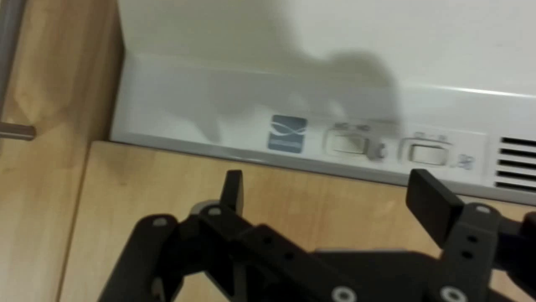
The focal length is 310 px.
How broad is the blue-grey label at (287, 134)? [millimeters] 22mm
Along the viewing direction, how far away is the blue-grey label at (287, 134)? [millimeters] 198mm
